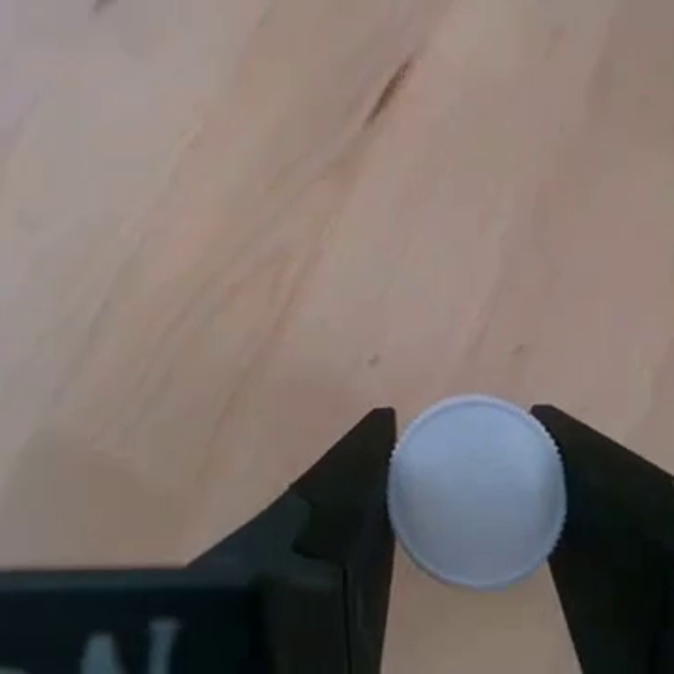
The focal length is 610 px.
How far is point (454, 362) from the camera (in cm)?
16.1
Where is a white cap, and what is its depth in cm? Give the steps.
Pixel: (478, 493)
Opposite edges: (476, 395), (476, 588)
Span in the image = 588 - 395 = 193 px
True span: about 2.8 cm
Distance = focal length * true span / span in the image = 610 * 2.8 / 193 = 8.8 cm
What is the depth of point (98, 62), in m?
0.18
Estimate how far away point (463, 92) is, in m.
0.18
